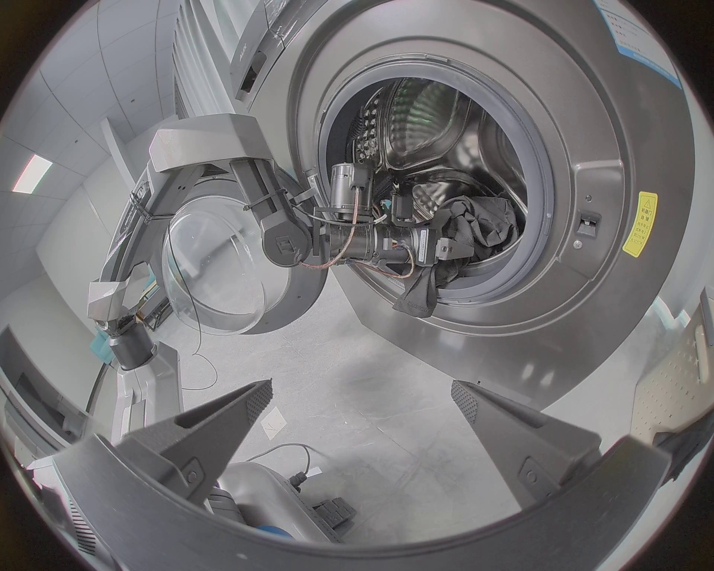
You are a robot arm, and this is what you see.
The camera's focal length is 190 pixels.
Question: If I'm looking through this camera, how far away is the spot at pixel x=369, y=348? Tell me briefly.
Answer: The depth is 0.639 m.

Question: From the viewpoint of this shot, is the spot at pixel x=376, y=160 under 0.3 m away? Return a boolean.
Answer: false

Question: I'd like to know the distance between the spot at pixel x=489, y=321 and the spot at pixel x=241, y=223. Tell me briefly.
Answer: They're about 0.458 m apart.

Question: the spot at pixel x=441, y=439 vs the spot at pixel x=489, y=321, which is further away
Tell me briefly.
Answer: The spot at pixel x=441, y=439 is the farther one.

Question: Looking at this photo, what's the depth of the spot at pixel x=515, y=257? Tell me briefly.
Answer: That's 0.165 m.

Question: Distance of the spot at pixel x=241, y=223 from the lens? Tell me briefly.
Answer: The camera is 0.326 m from the spot at pixel x=241, y=223.

